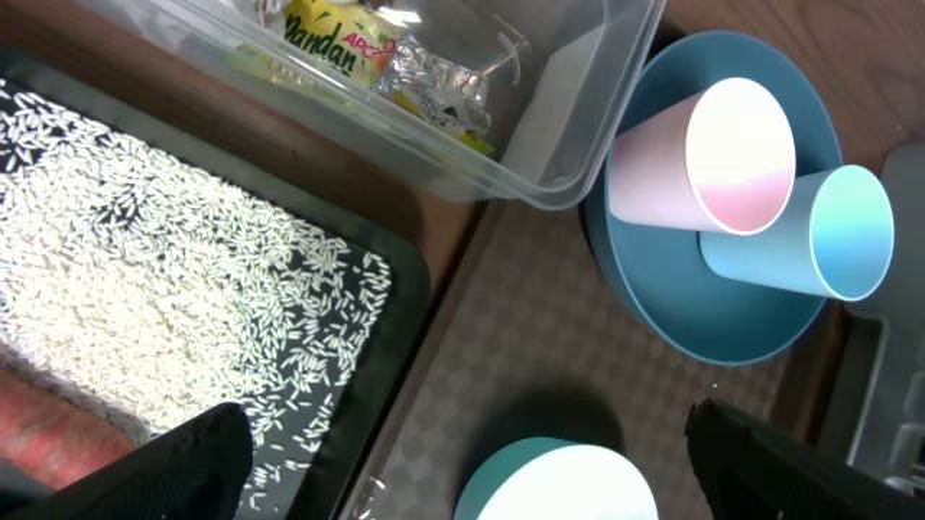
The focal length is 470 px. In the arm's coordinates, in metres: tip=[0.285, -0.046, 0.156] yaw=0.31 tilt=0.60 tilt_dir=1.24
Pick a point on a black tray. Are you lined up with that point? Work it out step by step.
Black tray: at (364, 403)
Spot straight below the gripper: (345, 327)
Offset right in the picture ≈ 0.010 m
Offset up in the picture ≈ -0.040 m
Picture right, in the arm's axes = (cos(yaw), sin(yaw)) = (cos(0.31), sin(0.31)) = (0.952, 0.305)
Picture up, in the arm's axes = (-sin(yaw), cos(yaw)) = (-0.305, 0.952)
Move = offset right × picture right + offset up × picture up = 0.010 × (0.952, 0.305) + (-0.040) × (-0.305, 0.952) = (0.022, -0.035) m
Target = tip + move = (0.285, -0.046) + (0.022, -0.035) = (0.307, -0.081) m
Length of the move = √(0.022² + (-0.035)²) = 0.041 m
Lined up (within 0.02 m)? 0.041 ≥ 0.02, so no
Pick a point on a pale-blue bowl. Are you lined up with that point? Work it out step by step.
Pale-blue bowl: at (727, 319)
Spot straight below the gripper: (345, 327)
Offset right in the picture ≈ 0.251 m
Offset up in the picture ≈ -0.002 m
Picture right, in the arm's axes = (cos(yaw), sin(yaw)) = (cos(0.31), sin(0.31)) = (0.952, 0.305)
Picture up, in the arm's axes = (-sin(yaw), cos(yaw)) = (-0.305, 0.952)
Move = offset right × picture right + offset up × picture up = 0.251 × (0.952, 0.305) + (-0.002) × (-0.305, 0.952) = (0.240, 0.075) m
Target = tip + move = (0.285, -0.046) + (0.240, 0.075) = (0.525, 0.029) m
Length of the move = √(0.240² + 0.075²) = 0.251 m
Lined up (within 0.02 m)? 0.251 ≥ 0.02, so no
